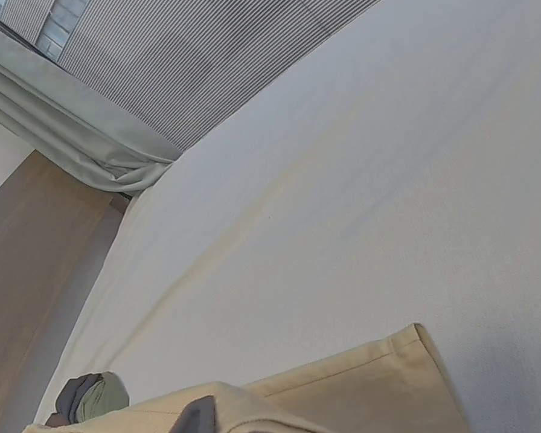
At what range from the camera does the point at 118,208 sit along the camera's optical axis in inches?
48.19

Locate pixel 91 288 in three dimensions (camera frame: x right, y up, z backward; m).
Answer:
(-0.628, -0.251, -0.975)

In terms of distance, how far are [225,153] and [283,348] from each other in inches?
22.75

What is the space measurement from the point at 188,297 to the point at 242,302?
0.442 ft

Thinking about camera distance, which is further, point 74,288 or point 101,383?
point 74,288

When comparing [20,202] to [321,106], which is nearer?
[321,106]

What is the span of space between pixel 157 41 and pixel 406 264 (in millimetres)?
1089

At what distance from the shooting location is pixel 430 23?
47.7cm

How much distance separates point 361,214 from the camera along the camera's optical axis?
0.337 meters

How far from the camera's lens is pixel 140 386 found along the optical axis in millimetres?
409

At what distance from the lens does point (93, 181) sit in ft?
3.577

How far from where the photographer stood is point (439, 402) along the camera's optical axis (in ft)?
0.571

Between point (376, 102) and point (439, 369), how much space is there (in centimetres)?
37.3

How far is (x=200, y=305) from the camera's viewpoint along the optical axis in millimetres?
434

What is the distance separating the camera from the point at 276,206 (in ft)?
1.518

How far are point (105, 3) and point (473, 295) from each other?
124.1cm

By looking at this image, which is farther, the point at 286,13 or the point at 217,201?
the point at 286,13

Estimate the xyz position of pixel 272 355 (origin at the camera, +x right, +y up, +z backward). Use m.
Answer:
(0.004, -0.138, -0.298)

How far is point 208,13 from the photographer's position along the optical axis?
3.014 feet

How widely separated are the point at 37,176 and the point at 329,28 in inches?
45.84

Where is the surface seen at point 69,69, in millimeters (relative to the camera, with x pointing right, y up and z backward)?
(-760, 592, -1007)

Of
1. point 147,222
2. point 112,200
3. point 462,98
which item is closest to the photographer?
point 462,98

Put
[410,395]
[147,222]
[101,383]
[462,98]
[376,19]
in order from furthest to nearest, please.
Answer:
[147,222] > [376,19] > [101,383] > [462,98] > [410,395]
